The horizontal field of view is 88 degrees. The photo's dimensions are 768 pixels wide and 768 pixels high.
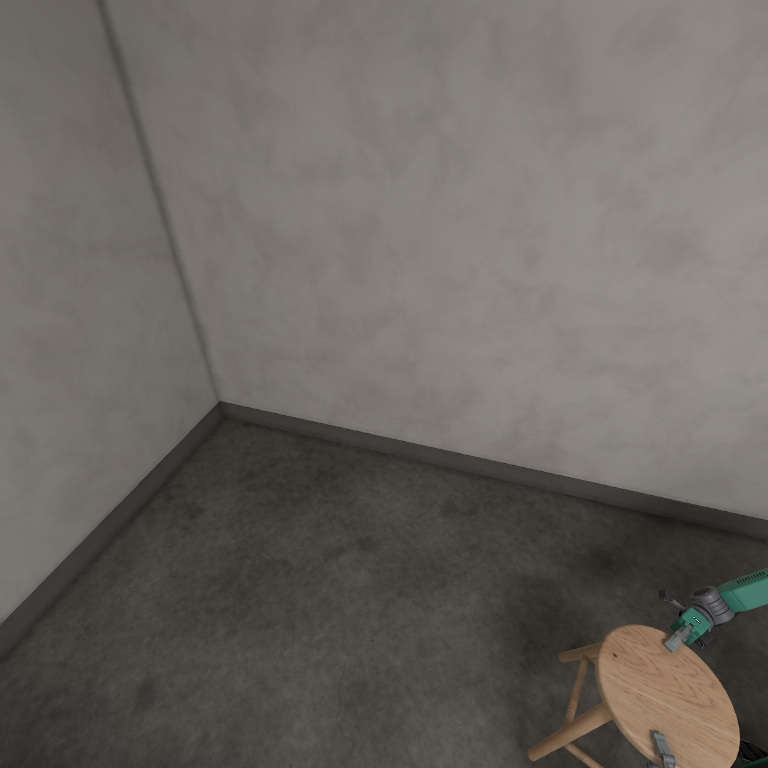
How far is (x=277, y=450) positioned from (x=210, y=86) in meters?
1.64

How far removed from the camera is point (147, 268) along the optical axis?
170.8cm

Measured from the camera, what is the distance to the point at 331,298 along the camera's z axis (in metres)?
1.75

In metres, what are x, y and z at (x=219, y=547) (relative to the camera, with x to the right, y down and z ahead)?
(-0.724, 0.720, 1.758)

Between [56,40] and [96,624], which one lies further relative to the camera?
[96,624]

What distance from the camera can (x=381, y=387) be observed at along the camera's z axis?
1.96 metres

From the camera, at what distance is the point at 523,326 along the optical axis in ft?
5.17

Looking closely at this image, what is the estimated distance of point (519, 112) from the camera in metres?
1.19

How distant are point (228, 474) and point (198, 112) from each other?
1.60 meters

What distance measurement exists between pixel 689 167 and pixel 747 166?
0.14 metres

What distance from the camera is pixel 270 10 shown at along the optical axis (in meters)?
1.22

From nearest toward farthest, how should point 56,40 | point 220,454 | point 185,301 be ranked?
point 56,40, point 185,301, point 220,454

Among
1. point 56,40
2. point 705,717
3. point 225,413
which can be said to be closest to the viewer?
point 705,717

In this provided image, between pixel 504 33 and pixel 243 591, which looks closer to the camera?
pixel 504 33

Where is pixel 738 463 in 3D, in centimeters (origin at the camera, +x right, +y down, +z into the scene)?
(147.1, 33.0, 165.6)

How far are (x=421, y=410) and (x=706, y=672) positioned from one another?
1302 millimetres

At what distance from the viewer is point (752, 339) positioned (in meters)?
1.37

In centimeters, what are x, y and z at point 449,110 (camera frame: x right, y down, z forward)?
(20.3, -84.8, 123.8)

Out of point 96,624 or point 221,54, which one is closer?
point 221,54

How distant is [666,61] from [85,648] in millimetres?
2585

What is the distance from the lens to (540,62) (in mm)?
1115

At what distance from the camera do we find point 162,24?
1322 mm

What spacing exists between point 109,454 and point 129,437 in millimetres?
109
